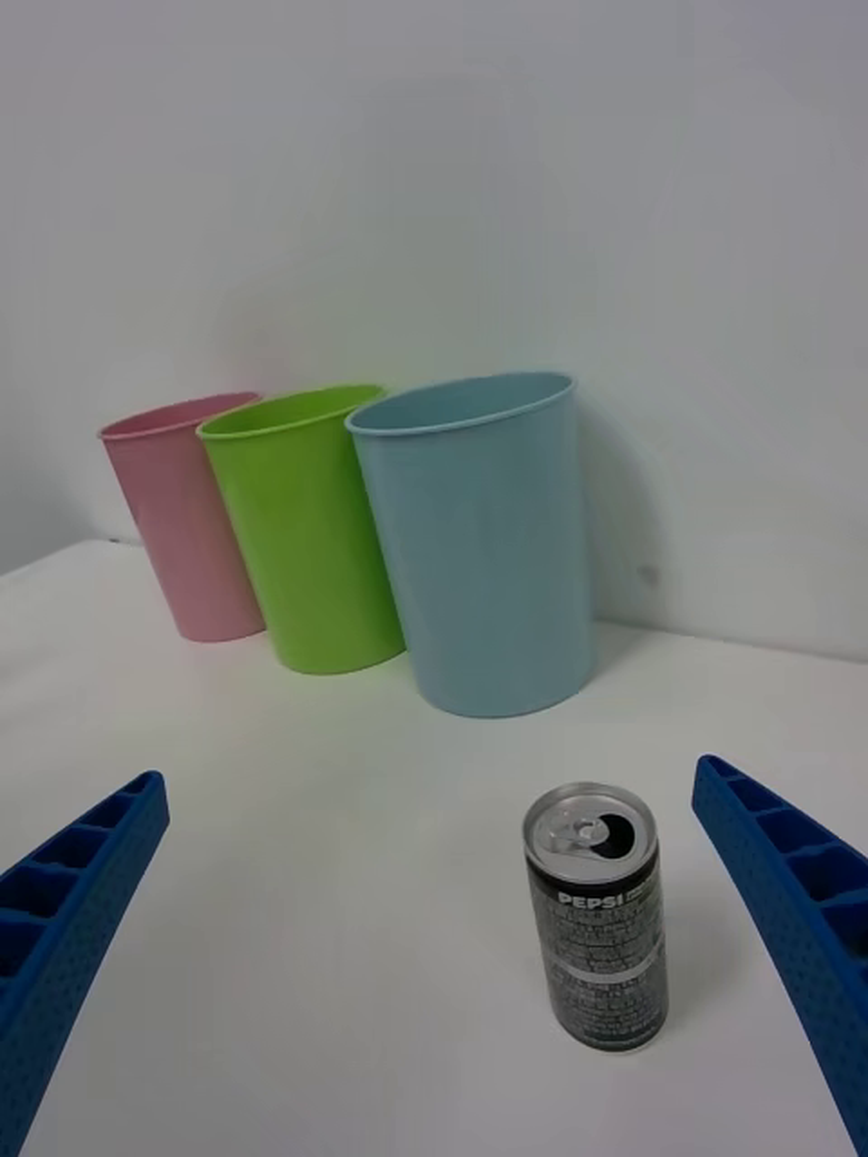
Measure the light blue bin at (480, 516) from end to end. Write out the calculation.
Real size ~ 26.5 cm
Edge pixels: (453, 383), (542, 707)
Size in pixels = sqrt((542 - 453)**2 + (707 - 383)**2) = 336 px
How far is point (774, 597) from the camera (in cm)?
52.5
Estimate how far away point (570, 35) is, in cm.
45.2
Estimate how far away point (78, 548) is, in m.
1.138
